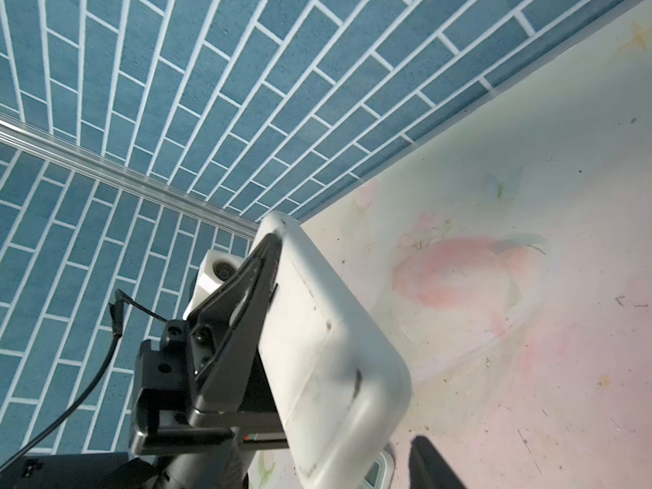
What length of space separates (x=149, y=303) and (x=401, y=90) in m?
0.577

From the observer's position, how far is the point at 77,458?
184mm

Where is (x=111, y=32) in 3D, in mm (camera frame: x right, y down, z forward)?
(-268, -245, 425)

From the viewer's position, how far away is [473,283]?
0.346 metres

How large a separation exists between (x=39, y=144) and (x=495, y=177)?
29.29 inches

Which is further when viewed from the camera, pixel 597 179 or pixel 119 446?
pixel 119 446

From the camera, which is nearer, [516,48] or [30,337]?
[516,48]

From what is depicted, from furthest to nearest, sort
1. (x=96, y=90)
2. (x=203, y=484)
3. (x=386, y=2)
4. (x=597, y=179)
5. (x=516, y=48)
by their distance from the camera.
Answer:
(x=96, y=90), (x=516, y=48), (x=386, y=2), (x=597, y=179), (x=203, y=484)

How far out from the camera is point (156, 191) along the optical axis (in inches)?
27.72

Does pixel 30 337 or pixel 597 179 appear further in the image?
pixel 30 337

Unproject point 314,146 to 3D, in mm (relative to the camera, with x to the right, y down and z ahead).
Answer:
(-20, -150, 566)

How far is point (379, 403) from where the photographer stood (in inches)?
3.62

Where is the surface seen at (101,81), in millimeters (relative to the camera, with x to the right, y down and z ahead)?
(-327, -220, 493)

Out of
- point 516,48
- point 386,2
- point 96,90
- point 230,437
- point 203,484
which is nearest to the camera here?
point 203,484

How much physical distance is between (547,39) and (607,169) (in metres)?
0.180

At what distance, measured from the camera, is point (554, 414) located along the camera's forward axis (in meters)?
0.253

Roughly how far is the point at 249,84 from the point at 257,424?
0.428m

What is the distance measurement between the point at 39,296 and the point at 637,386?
0.770 meters

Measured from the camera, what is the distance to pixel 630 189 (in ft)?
0.873

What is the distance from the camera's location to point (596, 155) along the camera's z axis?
0.965 feet

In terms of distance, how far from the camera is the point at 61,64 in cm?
47.5

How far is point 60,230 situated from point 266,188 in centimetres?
38.0

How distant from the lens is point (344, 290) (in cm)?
13.2
